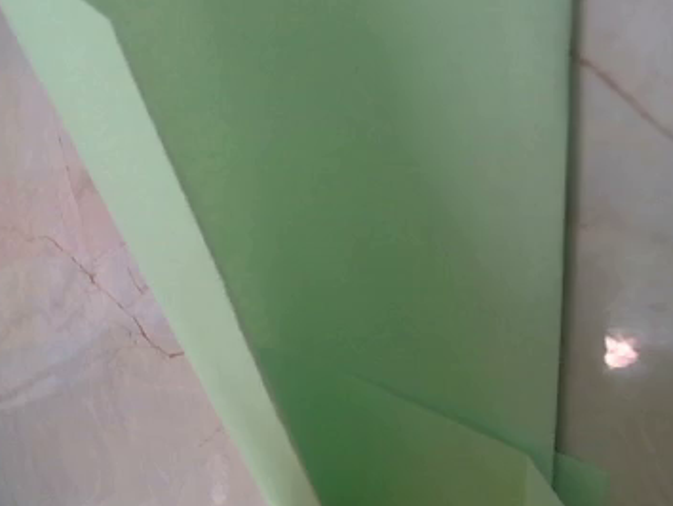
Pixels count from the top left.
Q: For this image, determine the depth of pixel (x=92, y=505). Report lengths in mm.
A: Approx. 186 millimeters.
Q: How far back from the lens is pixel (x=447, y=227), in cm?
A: Approx. 8.2 centimeters.
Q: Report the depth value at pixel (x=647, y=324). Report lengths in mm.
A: Approx. 65 millimeters.
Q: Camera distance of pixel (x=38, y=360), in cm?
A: Approx. 19.6 centimeters.
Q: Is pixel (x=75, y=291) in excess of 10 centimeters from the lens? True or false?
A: True.
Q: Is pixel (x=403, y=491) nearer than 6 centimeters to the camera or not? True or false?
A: False.
